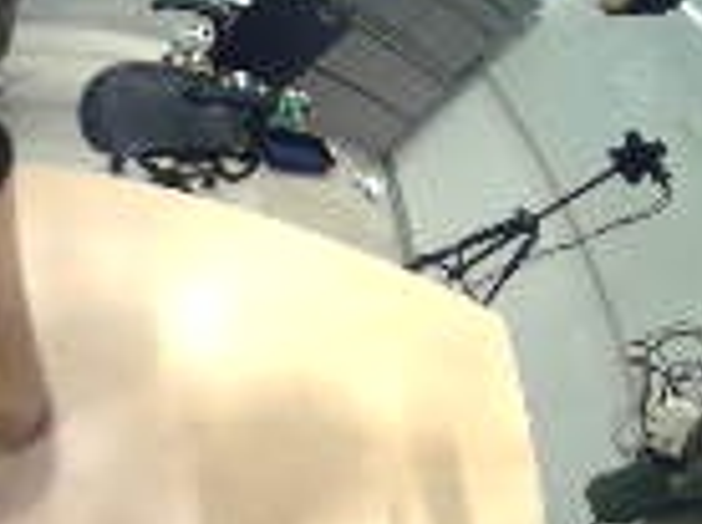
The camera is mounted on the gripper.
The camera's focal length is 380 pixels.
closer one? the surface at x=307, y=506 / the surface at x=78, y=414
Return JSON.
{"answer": "surface at x=78, y=414"}
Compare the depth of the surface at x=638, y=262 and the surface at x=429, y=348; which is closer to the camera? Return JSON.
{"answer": "surface at x=429, y=348"}
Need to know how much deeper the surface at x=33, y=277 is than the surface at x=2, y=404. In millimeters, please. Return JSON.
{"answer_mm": 168}
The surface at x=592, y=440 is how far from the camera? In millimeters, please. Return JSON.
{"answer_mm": 978}
